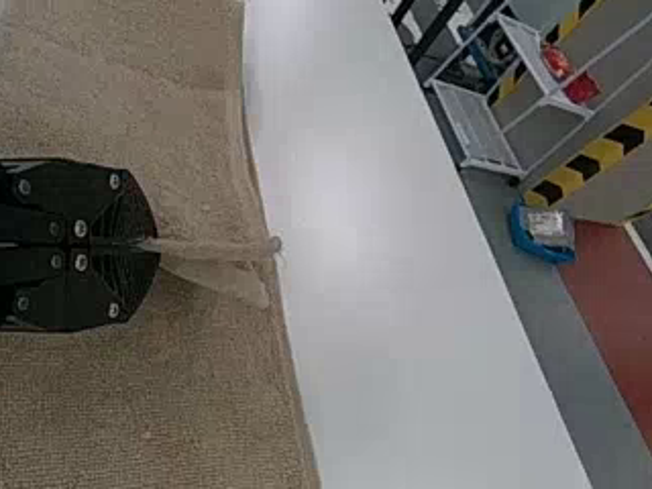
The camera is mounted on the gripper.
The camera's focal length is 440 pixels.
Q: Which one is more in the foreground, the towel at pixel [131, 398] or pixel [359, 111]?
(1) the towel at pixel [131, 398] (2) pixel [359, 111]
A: 1
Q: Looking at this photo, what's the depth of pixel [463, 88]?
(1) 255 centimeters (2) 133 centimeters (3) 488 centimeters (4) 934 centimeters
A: 1
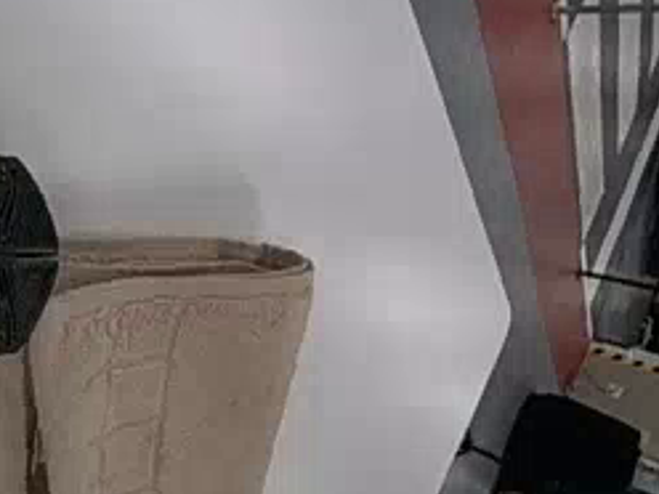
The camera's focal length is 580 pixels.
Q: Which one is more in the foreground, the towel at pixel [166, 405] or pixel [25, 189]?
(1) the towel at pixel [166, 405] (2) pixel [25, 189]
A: 2
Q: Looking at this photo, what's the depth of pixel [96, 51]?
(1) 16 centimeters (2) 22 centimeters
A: 2
